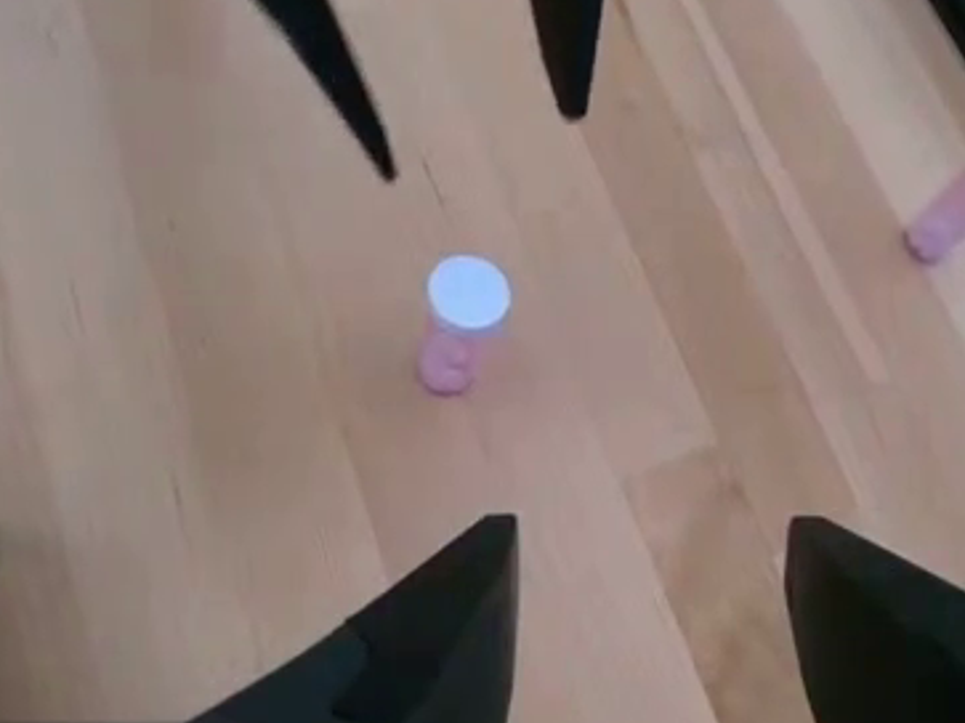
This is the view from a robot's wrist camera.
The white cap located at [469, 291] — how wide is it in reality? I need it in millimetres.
25
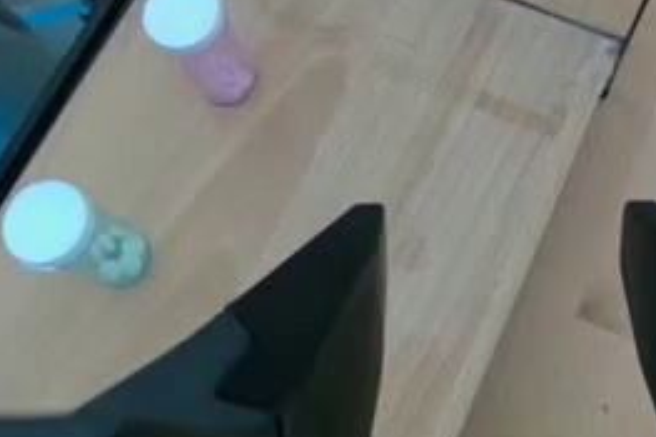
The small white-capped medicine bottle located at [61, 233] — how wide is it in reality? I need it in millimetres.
24
